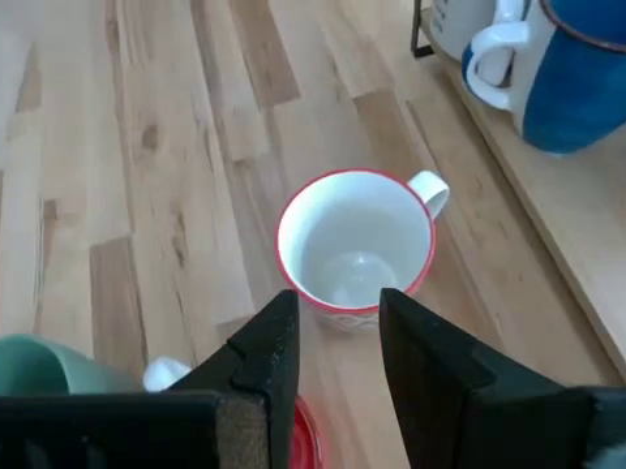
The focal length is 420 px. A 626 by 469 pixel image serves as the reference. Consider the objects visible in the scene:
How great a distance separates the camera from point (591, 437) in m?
0.039

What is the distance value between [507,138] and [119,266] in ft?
1.061

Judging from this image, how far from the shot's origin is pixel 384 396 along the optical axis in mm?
287

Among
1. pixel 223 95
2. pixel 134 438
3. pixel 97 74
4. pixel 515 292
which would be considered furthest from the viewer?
pixel 97 74

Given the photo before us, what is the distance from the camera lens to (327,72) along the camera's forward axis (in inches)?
16.37

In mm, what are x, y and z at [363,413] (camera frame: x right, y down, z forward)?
(34, 121, 284)

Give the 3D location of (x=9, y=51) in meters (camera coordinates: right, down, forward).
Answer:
(-0.364, -0.220, 0.494)

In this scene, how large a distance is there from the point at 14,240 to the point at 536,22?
1.436 feet

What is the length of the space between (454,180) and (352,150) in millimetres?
90

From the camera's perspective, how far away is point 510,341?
0.293m

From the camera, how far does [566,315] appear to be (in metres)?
0.296

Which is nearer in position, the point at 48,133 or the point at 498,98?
the point at 498,98

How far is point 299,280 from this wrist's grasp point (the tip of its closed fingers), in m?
0.140

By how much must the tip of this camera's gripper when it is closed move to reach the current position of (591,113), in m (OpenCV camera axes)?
(0.152, -0.088, 0.135)

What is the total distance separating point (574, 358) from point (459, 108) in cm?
22.2

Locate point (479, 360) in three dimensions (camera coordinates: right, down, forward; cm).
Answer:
(2.7, 2.0, 6.9)

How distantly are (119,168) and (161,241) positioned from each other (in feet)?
0.316

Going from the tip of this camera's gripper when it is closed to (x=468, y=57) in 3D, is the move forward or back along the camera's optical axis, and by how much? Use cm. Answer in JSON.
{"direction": "forward", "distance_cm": 15.0}

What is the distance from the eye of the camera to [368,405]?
0.286m

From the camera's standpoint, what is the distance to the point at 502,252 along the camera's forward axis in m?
0.320

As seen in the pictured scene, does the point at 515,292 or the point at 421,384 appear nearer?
the point at 421,384

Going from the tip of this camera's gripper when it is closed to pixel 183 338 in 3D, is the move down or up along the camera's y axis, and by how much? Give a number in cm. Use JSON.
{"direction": "down", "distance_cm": 6.0}

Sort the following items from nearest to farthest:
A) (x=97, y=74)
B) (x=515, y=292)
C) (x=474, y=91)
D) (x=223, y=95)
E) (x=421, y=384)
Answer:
(x=421, y=384) → (x=474, y=91) → (x=515, y=292) → (x=223, y=95) → (x=97, y=74)

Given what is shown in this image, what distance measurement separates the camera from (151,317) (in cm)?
33.1

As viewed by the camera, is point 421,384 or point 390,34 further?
point 390,34

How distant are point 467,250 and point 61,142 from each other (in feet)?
1.311

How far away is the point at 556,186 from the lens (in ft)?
0.946
